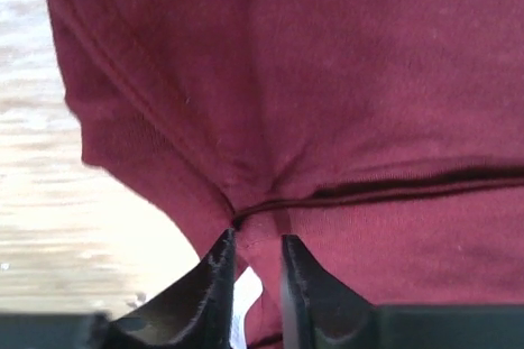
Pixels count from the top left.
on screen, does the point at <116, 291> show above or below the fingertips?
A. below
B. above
A
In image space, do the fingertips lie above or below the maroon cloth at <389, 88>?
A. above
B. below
B
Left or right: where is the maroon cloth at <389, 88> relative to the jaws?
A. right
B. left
A
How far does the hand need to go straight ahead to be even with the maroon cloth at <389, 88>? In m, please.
0.009 metres
